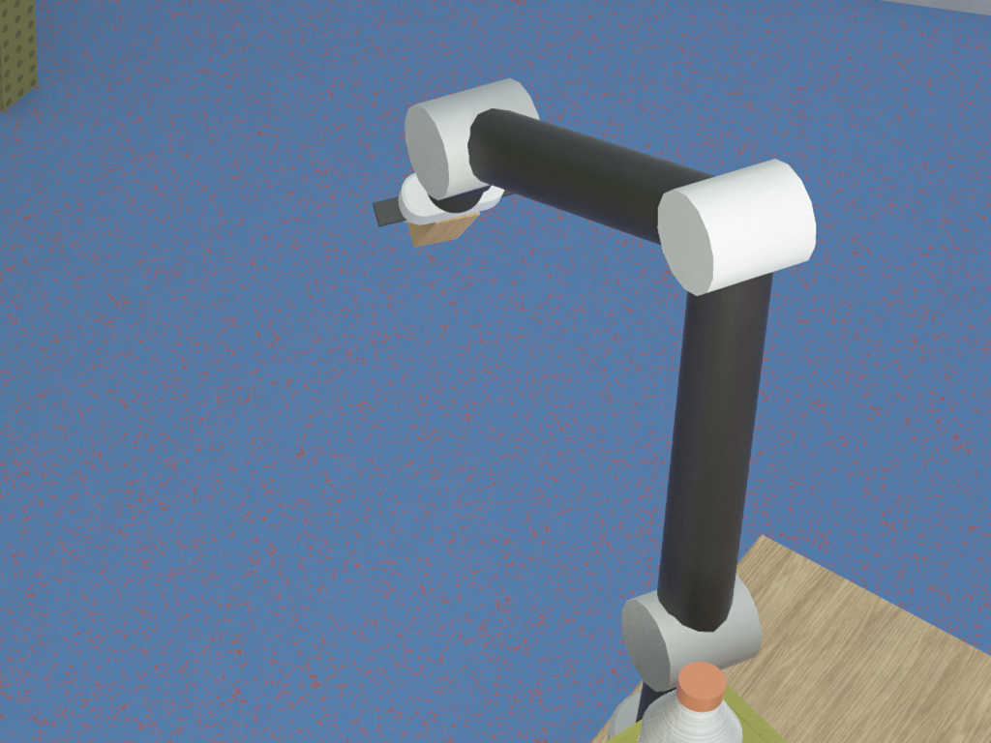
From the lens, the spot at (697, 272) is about 2.03 metres away.
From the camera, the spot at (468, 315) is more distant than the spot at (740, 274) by 2.05 metres.
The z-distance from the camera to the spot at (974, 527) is 3.88 metres.
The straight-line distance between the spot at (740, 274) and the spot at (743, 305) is 0.04 metres.
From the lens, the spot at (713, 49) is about 4.51 metres away.
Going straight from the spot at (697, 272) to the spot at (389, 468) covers 1.87 metres.
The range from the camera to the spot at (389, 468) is 3.87 metres.
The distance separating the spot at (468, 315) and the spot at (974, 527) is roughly 0.73 metres.
